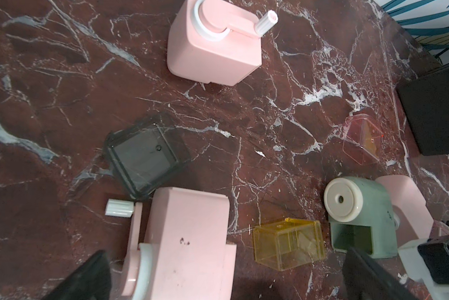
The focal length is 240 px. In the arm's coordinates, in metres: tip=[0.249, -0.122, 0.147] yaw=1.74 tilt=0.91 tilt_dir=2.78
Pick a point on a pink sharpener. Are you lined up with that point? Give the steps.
Pink sharpener: at (182, 254)
Spot straight below the gripper: (163, 233)
Offset right in the image ≈ 0.014 m
Offset up in the image ≈ -0.014 m
Image right, in the arm's axes = (cos(yaw), sin(yaw)) = (cos(1.74), sin(1.74)) = (-0.168, 0.986)
Image up, in the arm's axes = (-sin(yaw), cos(yaw)) = (-0.986, -0.168)
Move = offset right × image right + offset up × image up = 0.014 × (-0.168, 0.986) + (-0.014) × (-0.986, -0.168) = (0.011, 0.016) m
Goal = tip + move = (0.249, -0.122) + (0.011, 0.016) = (0.260, -0.106) m
Distance to move = √(0.011² + 0.016²) = 0.019 m
Lined up (within 0.02 m)? 0.019 < 0.02, so yes
